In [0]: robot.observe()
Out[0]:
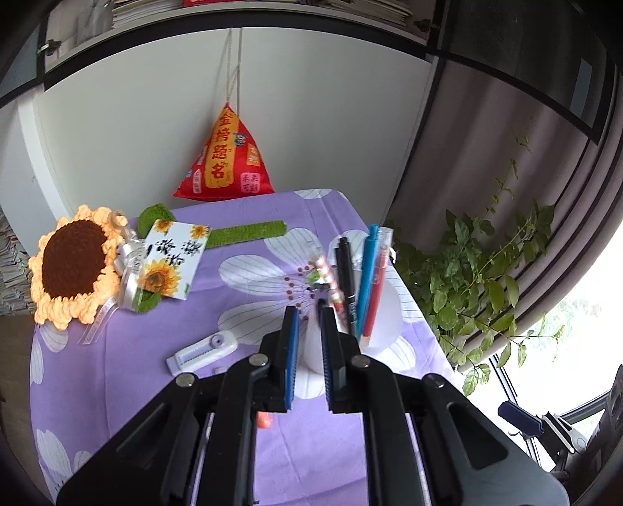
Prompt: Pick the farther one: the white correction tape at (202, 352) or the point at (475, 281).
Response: For the white correction tape at (202, 352) versus the point at (475, 281), the deeper object is the point at (475, 281).

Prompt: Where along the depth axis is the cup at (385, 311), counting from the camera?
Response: Judging by eye, the cup at (385, 311) is 185 mm from the camera.

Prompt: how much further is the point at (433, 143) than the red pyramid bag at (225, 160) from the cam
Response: The depth of the point at (433, 143) minus the depth of the red pyramid bag at (225, 160) comes out to 270 mm.

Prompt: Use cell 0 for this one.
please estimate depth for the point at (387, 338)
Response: From where the picture was taken, the point at (387, 338) is about 166 mm away.

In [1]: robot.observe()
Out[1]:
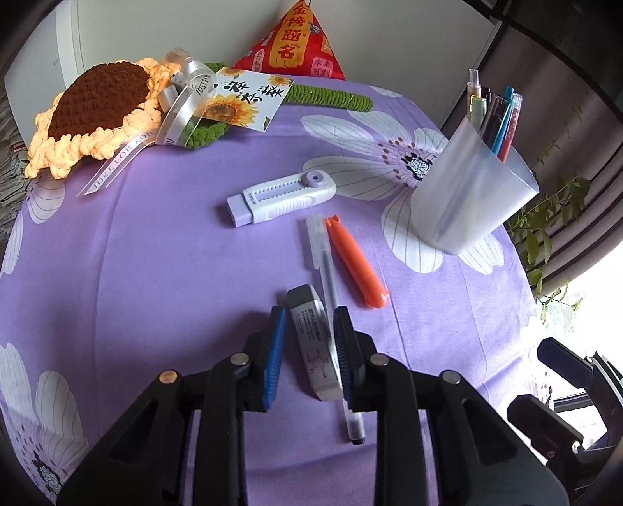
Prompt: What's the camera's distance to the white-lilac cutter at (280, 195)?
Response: The depth of the white-lilac cutter at (280, 195) is 155 mm.

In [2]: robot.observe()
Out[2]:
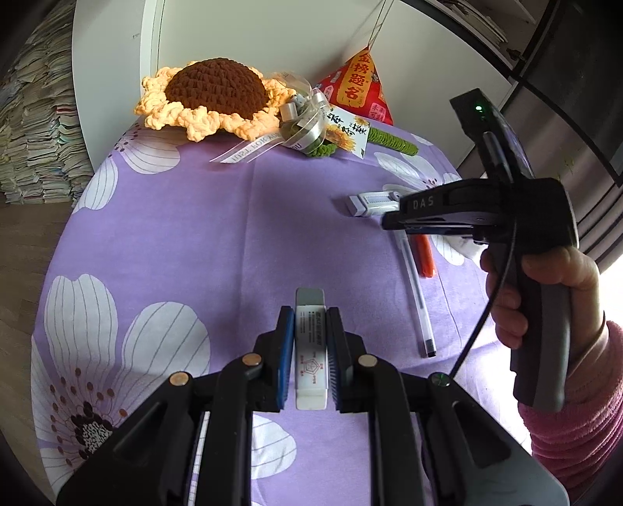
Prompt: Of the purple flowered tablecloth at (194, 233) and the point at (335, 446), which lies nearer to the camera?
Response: Between the purple flowered tablecloth at (194, 233) and the point at (335, 446), the one that comes first in depth is the point at (335, 446).

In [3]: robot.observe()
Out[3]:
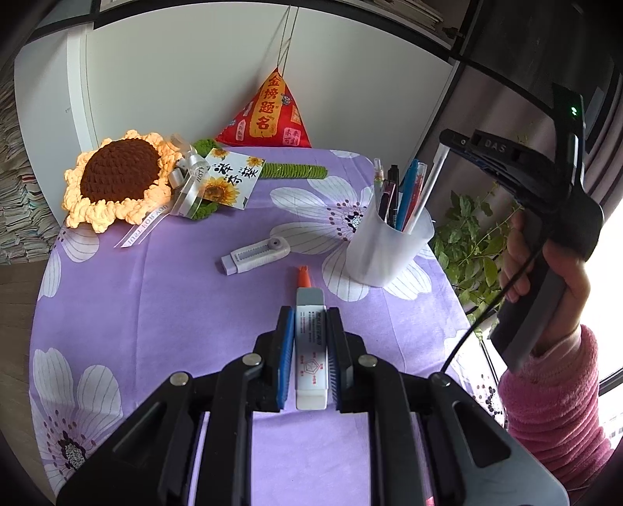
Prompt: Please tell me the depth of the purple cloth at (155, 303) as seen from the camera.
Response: Judging by eye, the purple cloth at (155, 303) is 204 mm from the camera.

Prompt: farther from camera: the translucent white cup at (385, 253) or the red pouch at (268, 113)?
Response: Of the translucent white cup at (385, 253) and the red pouch at (268, 113), the camera is farther from the red pouch.

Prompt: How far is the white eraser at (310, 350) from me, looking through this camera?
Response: The white eraser at (310, 350) is at a depth of 107 mm.

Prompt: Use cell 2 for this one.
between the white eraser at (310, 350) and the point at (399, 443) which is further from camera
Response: Comparing the point at (399, 443) and the white eraser at (310, 350), the more distant object is the white eraser at (310, 350).

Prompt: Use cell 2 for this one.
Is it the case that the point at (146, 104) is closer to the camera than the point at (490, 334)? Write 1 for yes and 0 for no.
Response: 1

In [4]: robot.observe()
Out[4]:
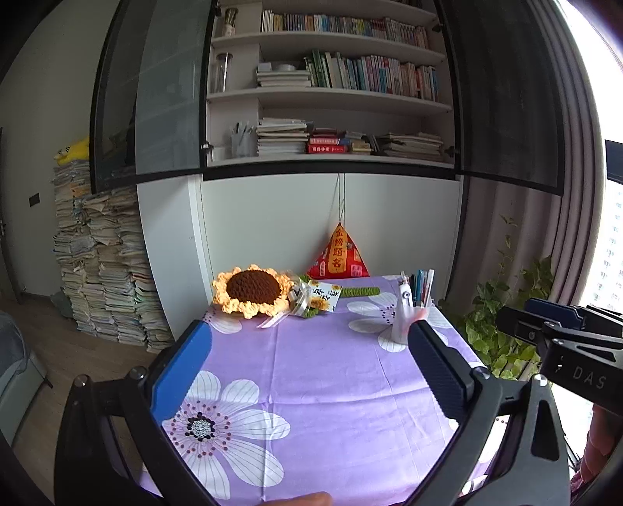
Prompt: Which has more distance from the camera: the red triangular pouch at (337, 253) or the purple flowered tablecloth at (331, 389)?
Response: In this photo, of the purple flowered tablecloth at (331, 389) and the red triangular pouch at (337, 253), the more distant one is the red triangular pouch.

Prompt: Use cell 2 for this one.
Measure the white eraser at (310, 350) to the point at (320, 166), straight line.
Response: The straight-line distance between the white eraser at (310, 350) and the point at (320, 166) is 217 mm.

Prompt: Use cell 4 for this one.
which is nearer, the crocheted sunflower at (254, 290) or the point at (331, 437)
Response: Checking the crocheted sunflower at (254, 290) against the point at (331, 437), the one with less depth is the point at (331, 437).

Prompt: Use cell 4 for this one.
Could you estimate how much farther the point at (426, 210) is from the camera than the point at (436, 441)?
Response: The depth of the point at (426, 210) exceeds that of the point at (436, 441) by 661 mm.

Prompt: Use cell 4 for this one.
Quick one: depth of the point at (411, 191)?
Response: The range from the camera to the point at (411, 191) is 854 mm.

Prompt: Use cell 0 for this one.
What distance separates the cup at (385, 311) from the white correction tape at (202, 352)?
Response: Measured in 3D, the distance from the cup at (385, 311) to the white correction tape at (202, 352) is 180 mm.

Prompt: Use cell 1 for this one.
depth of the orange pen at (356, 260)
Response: The depth at the orange pen at (356, 260) is 147 mm.

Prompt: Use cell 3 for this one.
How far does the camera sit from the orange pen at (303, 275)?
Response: The distance between the lens and the orange pen at (303, 275) is 257 mm.

